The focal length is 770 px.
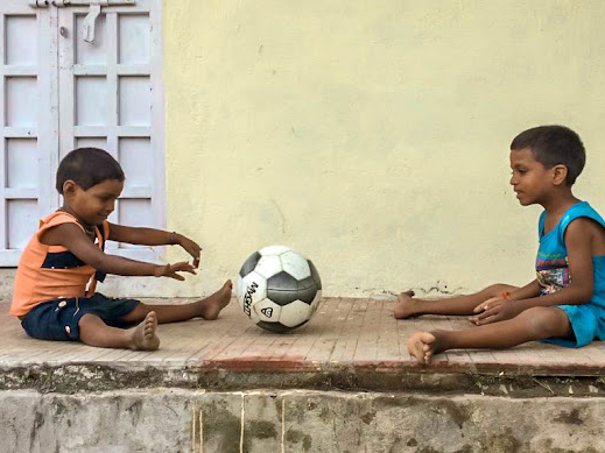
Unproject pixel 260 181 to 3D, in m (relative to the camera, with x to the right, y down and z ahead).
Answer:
(-0.27, -0.29, 4.93)

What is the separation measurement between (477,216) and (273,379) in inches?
90.4

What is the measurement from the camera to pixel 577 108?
472 cm

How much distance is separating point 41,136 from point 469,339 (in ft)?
10.8

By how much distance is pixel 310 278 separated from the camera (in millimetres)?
3546

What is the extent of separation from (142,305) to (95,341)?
65cm

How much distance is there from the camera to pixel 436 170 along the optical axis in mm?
4817

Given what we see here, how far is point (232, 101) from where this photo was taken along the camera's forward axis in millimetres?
4929

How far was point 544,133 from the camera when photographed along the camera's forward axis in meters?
3.46

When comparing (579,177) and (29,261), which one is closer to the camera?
(29,261)

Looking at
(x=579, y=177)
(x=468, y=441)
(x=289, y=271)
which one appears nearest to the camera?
(x=468, y=441)

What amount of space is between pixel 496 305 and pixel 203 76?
100 inches

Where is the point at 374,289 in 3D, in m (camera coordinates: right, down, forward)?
(0.46, 0.40, 4.87)

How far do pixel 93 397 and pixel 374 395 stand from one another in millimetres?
1074

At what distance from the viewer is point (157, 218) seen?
197 inches

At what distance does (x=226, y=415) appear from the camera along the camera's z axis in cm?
293

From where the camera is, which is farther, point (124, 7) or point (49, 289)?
point (124, 7)

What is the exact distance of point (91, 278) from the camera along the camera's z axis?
4.05 meters

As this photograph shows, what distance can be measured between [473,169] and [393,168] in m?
0.50

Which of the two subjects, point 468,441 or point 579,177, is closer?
point 468,441

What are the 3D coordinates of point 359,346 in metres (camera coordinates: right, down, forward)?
(0.24, 0.51, 3.24)

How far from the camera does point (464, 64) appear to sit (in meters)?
4.79

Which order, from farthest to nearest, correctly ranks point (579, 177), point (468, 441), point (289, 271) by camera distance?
point (579, 177) > point (289, 271) > point (468, 441)
